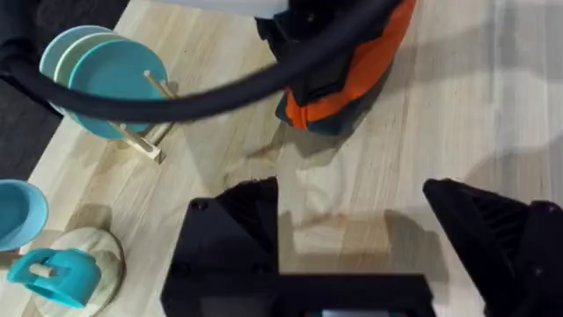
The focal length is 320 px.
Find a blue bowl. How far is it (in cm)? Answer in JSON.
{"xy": [18, 211], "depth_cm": 27.8}
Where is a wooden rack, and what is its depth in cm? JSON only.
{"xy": [139, 143], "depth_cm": 36.7}
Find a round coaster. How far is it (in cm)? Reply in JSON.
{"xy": [108, 262], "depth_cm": 34.7}
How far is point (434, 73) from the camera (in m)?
0.392
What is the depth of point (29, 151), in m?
1.516
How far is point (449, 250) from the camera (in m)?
0.314
